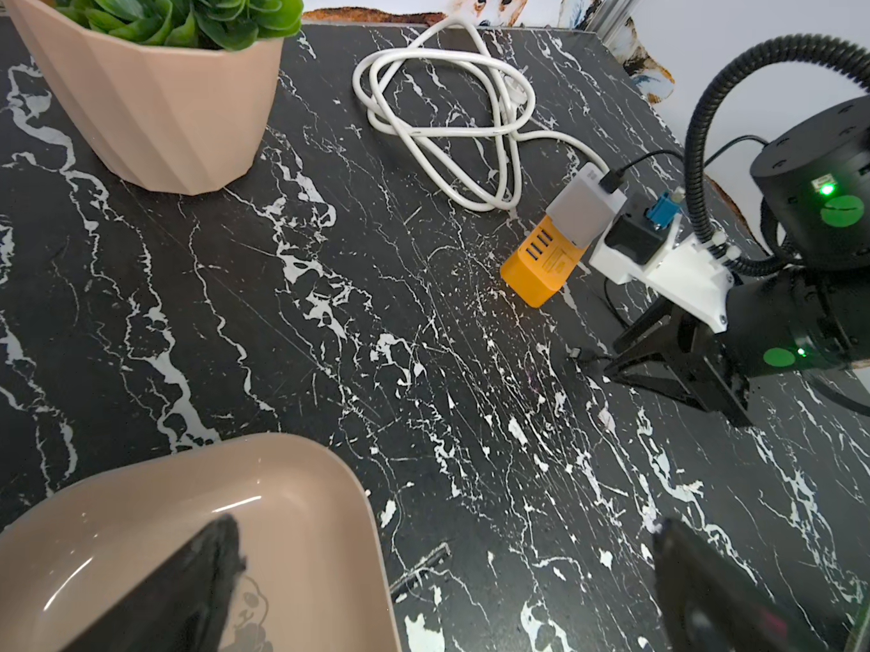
Q1. In 3D, how far are the fingertips from the potted plant @ <155, 15>?
Options: 25.0 cm | 16.2 cm | 10.6 cm | 38.5 cm
A1. 25.0 cm

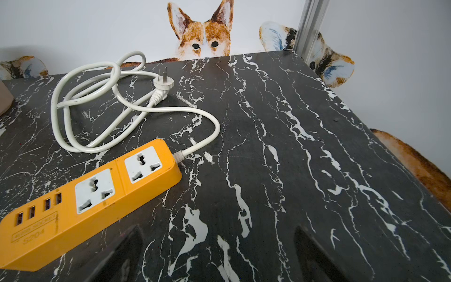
Q2. In 3D, how far are the fingertips from the orange power strip @ <44, 228>?
Options: 27.8 cm | 16.0 cm
A2. 16.0 cm

